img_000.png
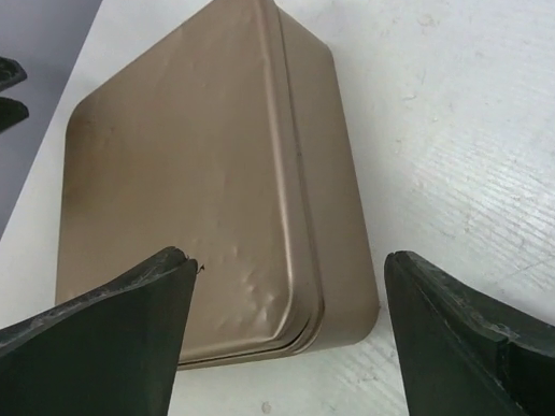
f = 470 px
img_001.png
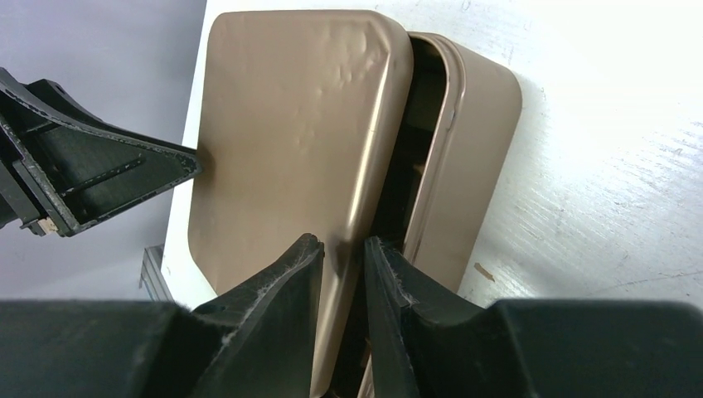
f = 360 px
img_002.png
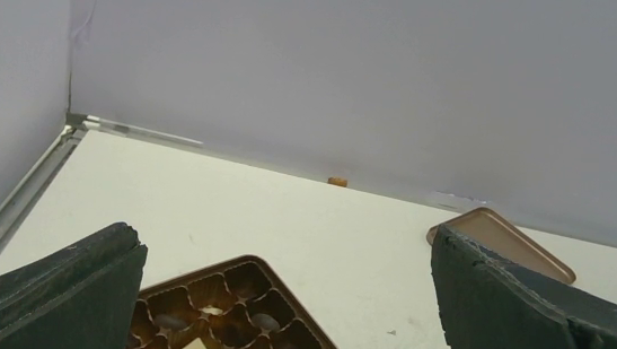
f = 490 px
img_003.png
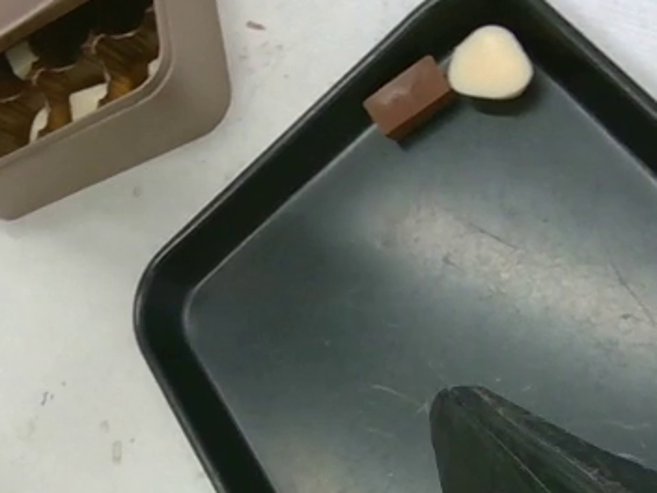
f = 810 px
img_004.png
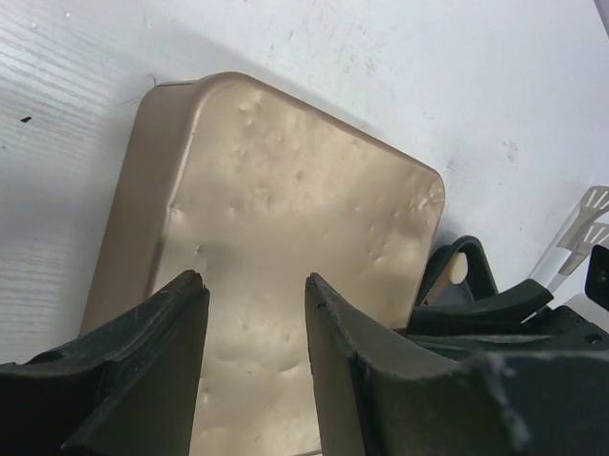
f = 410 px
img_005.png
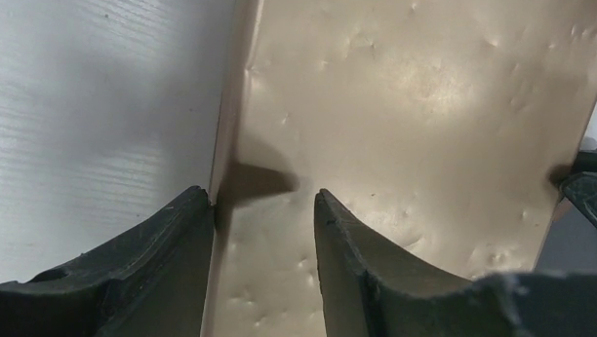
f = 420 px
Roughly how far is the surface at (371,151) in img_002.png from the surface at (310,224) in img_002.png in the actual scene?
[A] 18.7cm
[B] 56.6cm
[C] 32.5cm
A
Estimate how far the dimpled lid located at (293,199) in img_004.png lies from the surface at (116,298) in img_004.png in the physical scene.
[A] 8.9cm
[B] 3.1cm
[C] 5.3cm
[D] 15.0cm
A
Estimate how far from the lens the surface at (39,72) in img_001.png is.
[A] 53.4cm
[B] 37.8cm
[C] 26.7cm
B
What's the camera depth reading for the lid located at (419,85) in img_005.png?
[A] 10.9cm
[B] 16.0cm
B
